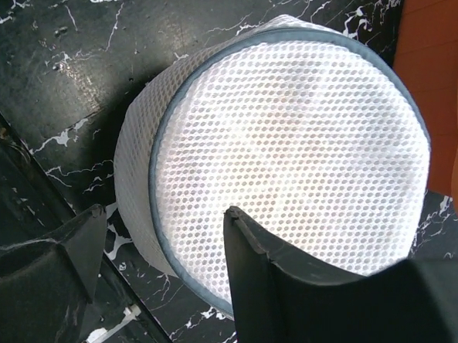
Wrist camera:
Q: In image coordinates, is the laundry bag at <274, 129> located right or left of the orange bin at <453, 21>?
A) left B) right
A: A
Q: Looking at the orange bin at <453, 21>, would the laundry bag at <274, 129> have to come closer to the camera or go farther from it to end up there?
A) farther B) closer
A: A
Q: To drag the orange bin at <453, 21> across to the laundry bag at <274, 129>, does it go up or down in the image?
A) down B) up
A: A
